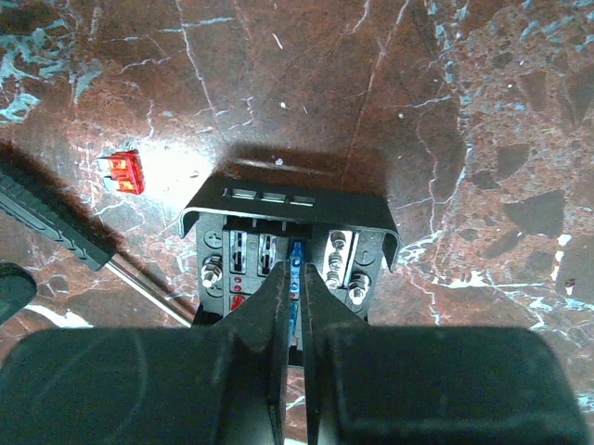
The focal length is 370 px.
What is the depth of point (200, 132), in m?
0.16
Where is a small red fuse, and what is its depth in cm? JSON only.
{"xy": [122, 166], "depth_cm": 16.5}
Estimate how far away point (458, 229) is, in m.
0.17
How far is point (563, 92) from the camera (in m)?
0.14
